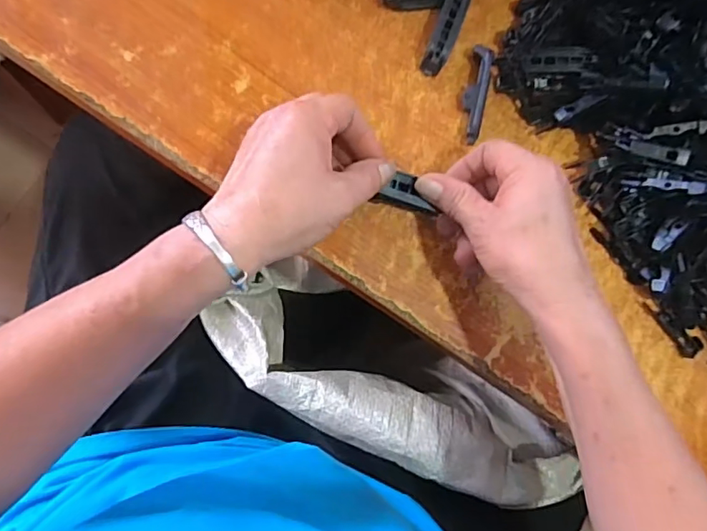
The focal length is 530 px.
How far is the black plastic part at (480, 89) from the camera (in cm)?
39.4
